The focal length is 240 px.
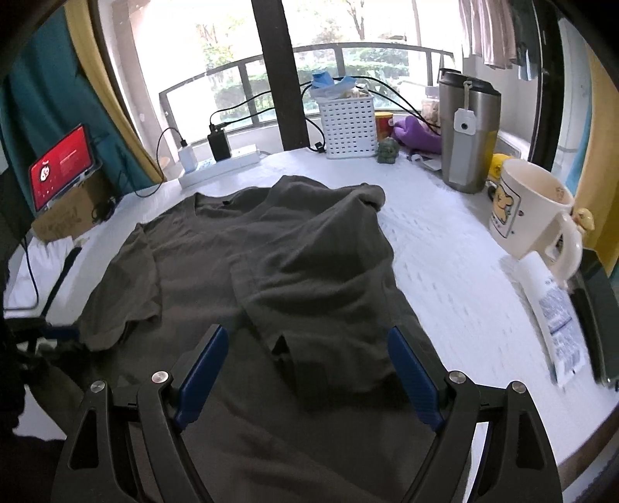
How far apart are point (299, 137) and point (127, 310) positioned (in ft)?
1.646

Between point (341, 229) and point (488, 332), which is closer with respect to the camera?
point (488, 332)

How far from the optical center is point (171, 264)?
273 mm

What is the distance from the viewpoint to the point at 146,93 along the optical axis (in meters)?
1.261

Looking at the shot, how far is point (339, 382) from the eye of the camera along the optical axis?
0.477 ft

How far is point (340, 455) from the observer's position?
113mm

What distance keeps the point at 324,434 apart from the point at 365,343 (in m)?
0.071

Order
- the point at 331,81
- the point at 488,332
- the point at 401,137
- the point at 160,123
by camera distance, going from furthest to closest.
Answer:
the point at 160,123 → the point at 401,137 → the point at 331,81 → the point at 488,332

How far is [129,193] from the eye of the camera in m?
0.545

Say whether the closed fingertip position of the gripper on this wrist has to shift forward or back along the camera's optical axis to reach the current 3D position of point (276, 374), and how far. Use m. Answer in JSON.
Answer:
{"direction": "forward", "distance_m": 0.032}

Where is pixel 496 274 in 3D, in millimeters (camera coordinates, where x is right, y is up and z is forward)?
(187, -9, 181)

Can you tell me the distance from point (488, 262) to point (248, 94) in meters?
2.138

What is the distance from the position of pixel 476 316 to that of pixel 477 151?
209 millimetres

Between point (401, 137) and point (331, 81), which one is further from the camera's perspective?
point (401, 137)

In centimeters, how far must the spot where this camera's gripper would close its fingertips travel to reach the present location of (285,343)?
3.9

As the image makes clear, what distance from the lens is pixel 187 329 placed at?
0.652 ft

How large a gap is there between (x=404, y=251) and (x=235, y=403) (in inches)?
8.09

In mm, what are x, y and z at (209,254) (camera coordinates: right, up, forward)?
(-116, 13, 272)

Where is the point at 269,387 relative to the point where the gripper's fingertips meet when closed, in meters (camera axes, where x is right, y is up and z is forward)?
(-0.028, -0.051, 0.026)

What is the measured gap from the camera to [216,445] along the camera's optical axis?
123mm

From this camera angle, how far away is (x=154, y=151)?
1652 millimetres

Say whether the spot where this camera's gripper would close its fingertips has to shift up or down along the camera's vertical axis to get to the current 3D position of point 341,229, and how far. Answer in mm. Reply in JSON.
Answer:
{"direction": "up", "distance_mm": 69}

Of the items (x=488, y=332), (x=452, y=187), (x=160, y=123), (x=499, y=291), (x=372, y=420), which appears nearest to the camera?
(x=372, y=420)

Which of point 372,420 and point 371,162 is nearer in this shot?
point 372,420

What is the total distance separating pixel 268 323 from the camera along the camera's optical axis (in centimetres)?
18.8

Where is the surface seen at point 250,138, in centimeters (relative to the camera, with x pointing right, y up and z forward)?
(-46.9, 105.9, 175.5)

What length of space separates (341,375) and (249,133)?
2.031 metres
